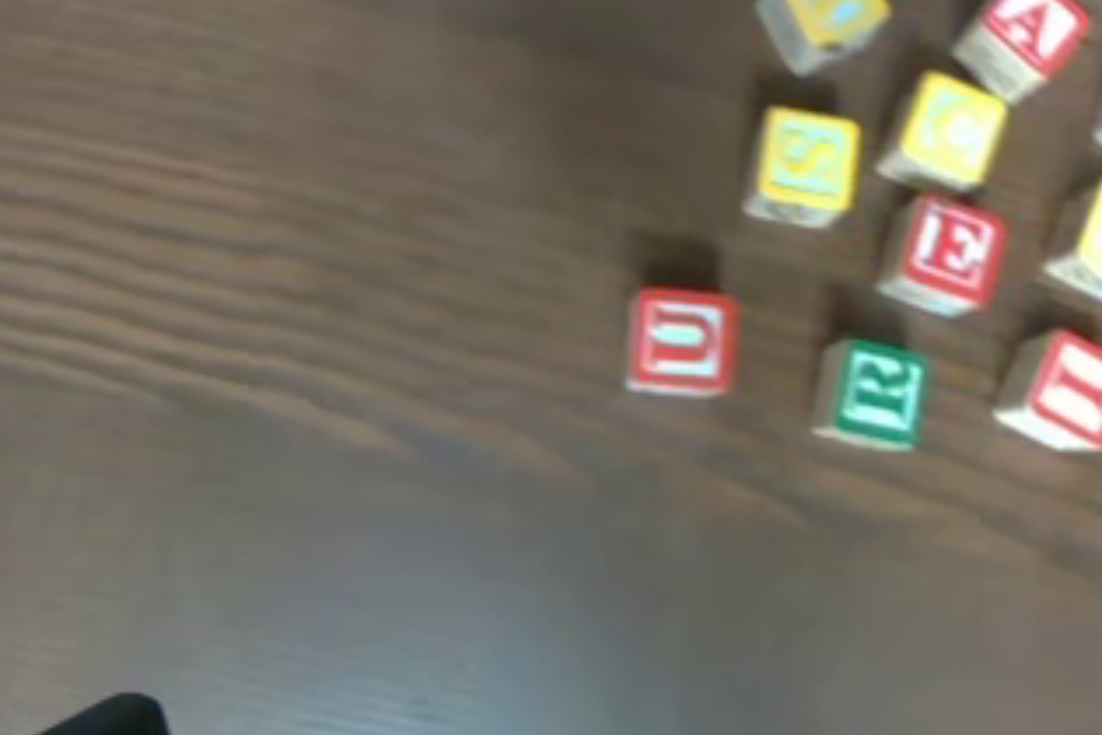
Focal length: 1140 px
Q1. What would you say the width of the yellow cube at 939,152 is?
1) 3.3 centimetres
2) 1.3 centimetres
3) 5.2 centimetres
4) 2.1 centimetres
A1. 1)

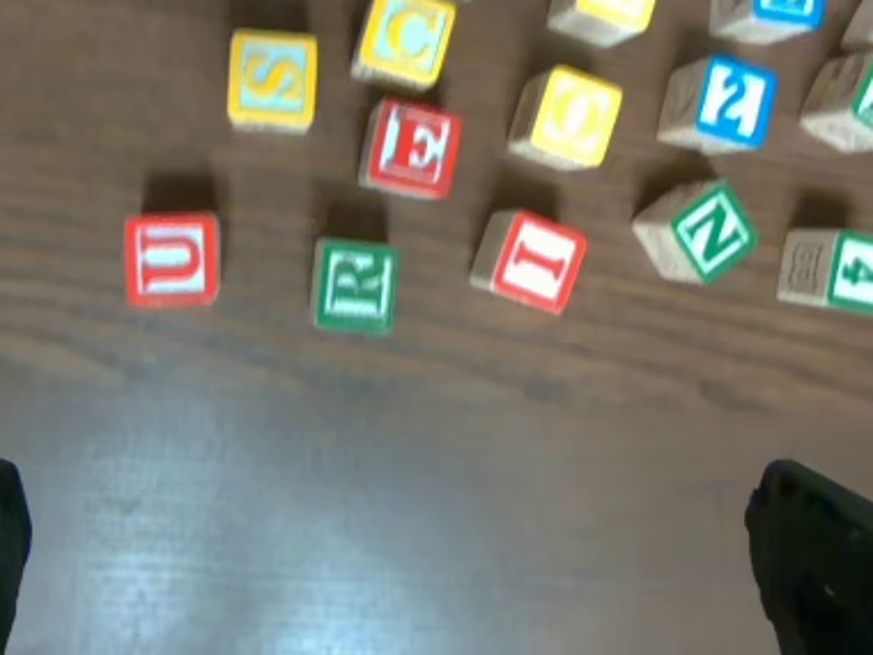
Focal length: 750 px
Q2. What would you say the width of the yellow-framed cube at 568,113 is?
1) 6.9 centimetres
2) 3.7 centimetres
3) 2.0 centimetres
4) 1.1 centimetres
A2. 2)

